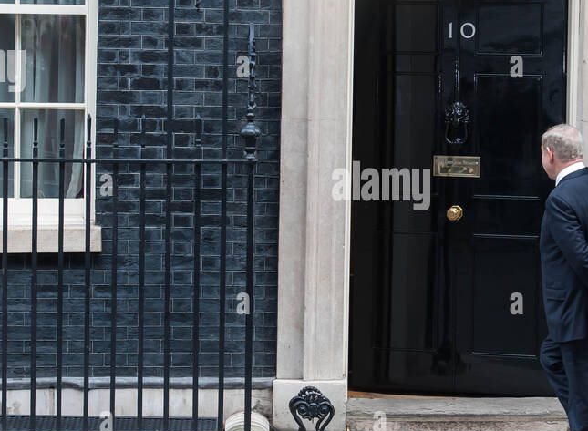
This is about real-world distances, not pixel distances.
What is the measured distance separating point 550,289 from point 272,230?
195 cm

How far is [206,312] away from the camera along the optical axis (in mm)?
8189

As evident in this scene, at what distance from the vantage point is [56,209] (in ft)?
27.0

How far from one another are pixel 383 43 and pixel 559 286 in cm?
213

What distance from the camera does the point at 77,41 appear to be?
27.2 feet

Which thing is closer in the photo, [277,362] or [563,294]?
[563,294]

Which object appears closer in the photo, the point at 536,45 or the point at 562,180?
the point at 562,180

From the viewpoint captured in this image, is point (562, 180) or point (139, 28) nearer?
point (562, 180)

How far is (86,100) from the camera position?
822 cm

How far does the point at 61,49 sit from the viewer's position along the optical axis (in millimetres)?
8301

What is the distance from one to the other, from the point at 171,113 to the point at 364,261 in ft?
4.87

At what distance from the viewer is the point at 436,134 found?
26.8 feet

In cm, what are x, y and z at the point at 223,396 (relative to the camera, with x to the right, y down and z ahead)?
(-38, 99, 779)

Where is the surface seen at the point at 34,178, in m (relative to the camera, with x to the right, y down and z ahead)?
(-1.27, -0.18, 7.11)

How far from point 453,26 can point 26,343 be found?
118 inches

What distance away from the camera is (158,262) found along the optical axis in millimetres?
8130

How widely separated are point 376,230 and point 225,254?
113 centimetres

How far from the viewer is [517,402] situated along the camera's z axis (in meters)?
8.12

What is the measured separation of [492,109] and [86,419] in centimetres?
290

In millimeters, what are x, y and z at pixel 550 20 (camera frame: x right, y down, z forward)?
(1461, -1114, 8085)

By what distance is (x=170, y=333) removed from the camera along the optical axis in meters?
7.66
